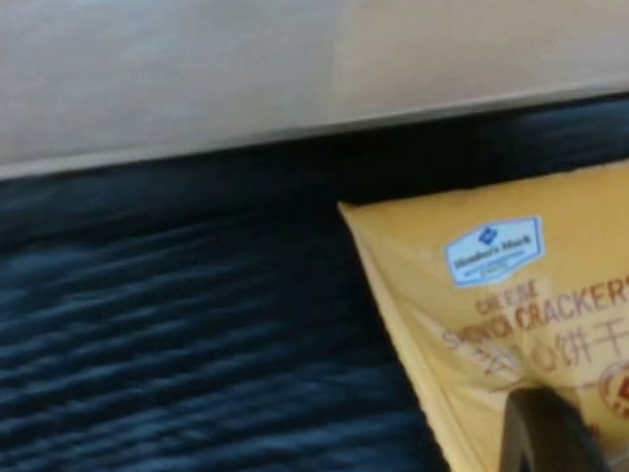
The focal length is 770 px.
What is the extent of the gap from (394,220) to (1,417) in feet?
0.321

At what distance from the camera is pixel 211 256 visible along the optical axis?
16.9 centimetres

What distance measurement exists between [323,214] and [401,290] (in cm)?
5.8

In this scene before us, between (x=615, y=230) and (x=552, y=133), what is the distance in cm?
6.9

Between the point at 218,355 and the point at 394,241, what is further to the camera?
the point at 218,355

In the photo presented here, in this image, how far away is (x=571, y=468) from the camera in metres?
0.086

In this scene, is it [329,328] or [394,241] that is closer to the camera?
[394,241]

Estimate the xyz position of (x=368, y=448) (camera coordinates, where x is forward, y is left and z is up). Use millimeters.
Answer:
(163, -11, -45)

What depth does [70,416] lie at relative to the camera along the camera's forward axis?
163 mm

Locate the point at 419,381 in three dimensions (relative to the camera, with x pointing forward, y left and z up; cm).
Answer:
(11.3, -1.5, -2.1)

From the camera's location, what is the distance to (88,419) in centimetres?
16.3

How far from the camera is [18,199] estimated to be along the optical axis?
170 mm

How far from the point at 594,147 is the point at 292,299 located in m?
0.075

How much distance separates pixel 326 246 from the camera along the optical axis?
0.170 metres

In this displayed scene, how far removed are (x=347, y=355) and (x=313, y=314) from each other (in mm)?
12

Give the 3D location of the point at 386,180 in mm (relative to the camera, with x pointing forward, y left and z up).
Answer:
(172, -16, 12)

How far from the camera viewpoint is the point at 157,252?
169 millimetres

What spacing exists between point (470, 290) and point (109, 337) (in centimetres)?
8.7

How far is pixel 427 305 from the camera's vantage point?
0.371ft

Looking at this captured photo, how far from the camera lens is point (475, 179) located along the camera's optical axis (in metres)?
0.172
